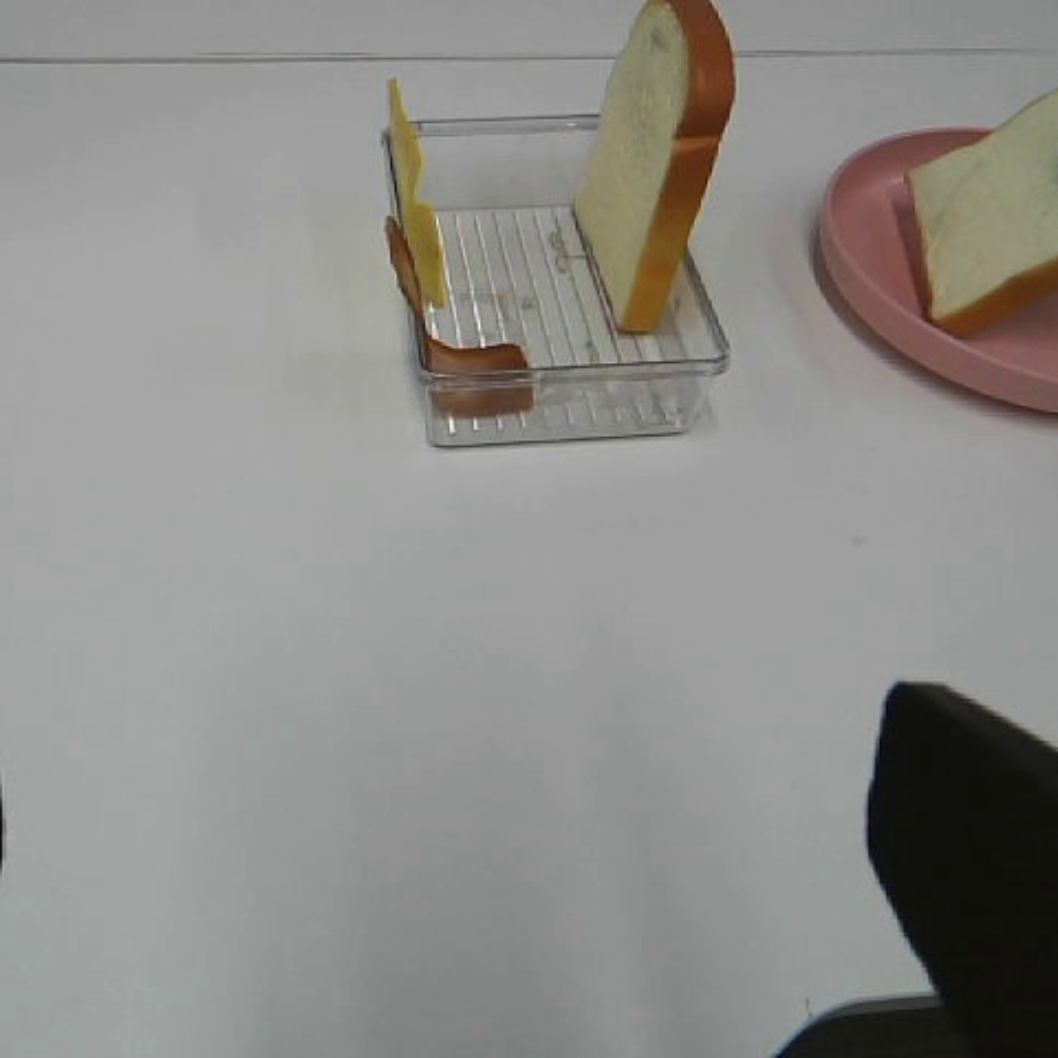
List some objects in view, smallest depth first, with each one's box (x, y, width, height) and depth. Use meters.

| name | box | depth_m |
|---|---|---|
| yellow cheese slice | [388, 77, 59, 229] | 0.510 |
| clear wire basket | [412, 115, 318, 332] | 0.569 |

